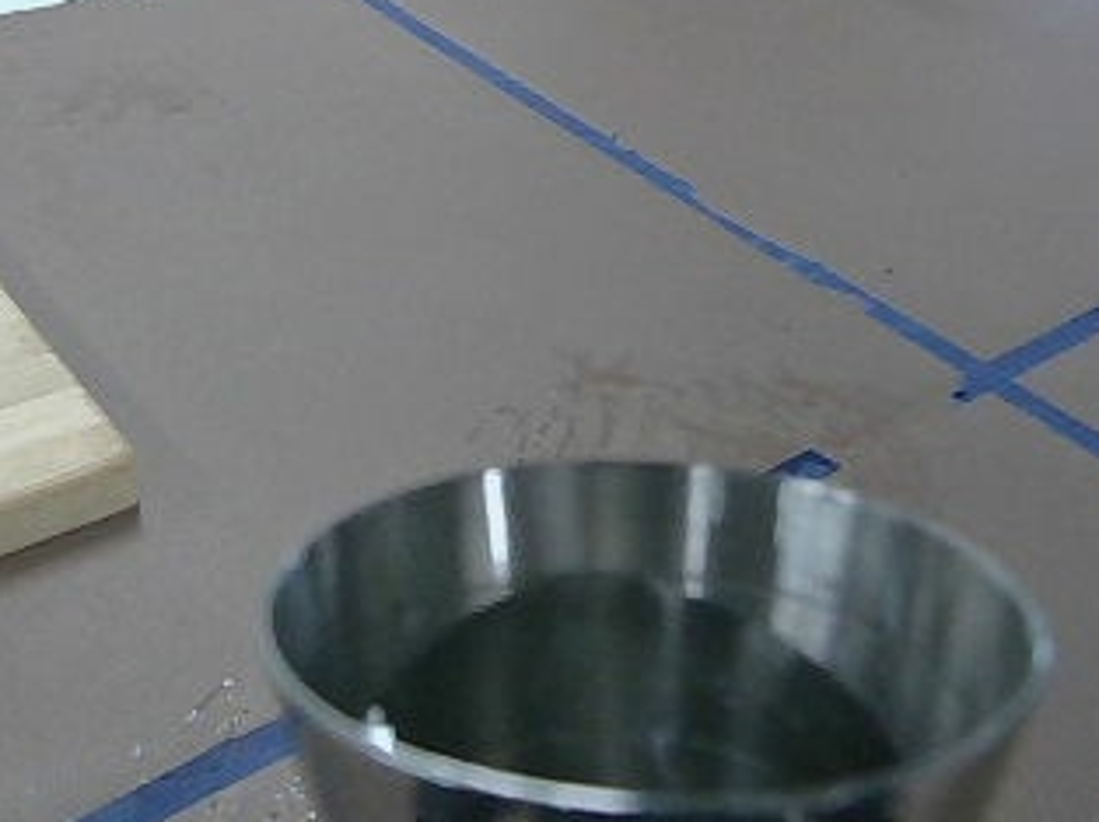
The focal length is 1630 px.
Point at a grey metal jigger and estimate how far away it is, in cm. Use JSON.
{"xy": [656, 732], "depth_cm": 10.9}
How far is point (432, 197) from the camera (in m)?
0.569
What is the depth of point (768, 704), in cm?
10.7
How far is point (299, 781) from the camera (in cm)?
34.6
